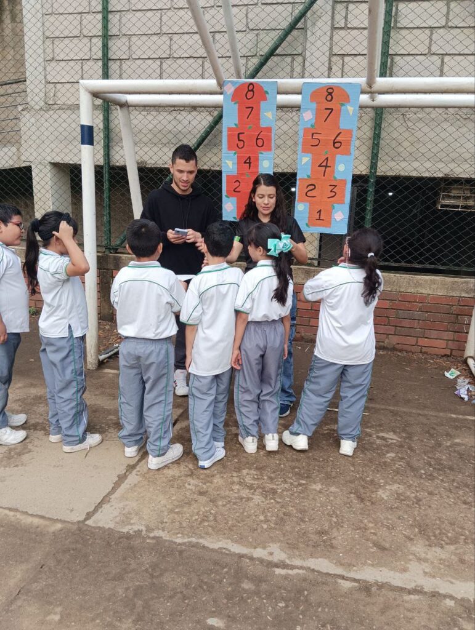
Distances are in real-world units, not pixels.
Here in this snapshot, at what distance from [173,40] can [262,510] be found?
4.86m

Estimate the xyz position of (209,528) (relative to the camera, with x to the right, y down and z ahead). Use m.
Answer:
(-0.14, 1.06, 2.37)

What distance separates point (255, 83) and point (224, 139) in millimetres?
440

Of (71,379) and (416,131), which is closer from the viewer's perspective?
(71,379)

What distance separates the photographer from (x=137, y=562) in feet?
7.04

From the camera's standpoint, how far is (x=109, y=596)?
1.97 m

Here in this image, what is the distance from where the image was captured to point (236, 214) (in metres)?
3.71

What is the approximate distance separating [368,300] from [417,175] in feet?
9.19

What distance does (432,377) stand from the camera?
4434 mm

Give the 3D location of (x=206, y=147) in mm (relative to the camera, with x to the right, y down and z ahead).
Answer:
(-353, -1885, 5387)

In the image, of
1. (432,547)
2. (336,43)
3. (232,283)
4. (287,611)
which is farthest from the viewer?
(336,43)

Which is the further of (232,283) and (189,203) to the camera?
(189,203)

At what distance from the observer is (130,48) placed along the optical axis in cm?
528

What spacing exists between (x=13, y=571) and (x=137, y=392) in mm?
1069

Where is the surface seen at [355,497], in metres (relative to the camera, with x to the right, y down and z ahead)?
(0.65, 1.01, 2.66)

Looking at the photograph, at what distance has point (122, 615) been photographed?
188 cm

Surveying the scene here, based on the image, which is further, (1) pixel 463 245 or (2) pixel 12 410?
(1) pixel 463 245

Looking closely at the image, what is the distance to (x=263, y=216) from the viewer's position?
3191 mm

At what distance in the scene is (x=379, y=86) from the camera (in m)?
3.35

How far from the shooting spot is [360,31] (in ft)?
15.5

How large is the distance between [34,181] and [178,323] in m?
3.45

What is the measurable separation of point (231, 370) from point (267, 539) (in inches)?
40.0

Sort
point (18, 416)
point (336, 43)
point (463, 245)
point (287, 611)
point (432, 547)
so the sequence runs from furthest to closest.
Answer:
point (463, 245)
point (336, 43)
point (18, 416)
point (432, 547)
point (287, 611)
